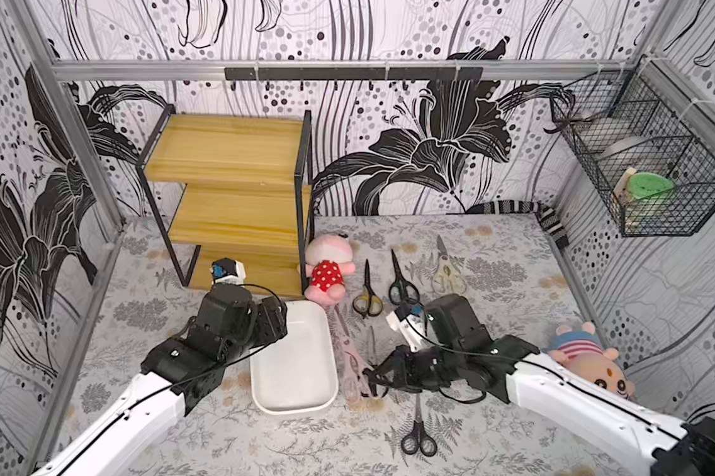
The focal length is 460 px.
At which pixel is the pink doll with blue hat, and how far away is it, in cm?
(581, 351), 91.3 cm
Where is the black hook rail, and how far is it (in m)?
(231, 73), 0.919 m
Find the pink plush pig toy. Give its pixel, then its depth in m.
(328, 258), 1.075 m
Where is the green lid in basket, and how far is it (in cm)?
(642, 184), 81.2 cm
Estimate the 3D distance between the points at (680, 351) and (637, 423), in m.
0.521
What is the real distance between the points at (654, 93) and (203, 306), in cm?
90.3
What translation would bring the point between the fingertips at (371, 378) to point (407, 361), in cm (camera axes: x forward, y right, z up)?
-8.4, 4.6, 4.9
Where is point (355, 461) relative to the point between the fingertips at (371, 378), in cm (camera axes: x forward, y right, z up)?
3.1, -2.6, -15.9
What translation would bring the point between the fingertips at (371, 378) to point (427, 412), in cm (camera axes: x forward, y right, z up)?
8.8, 12.1, -8.8
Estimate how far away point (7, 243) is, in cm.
83.2
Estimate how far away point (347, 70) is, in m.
0.942
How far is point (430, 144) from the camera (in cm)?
111.1
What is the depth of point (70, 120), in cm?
100.9
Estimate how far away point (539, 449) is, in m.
0.854
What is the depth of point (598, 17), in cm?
88.5
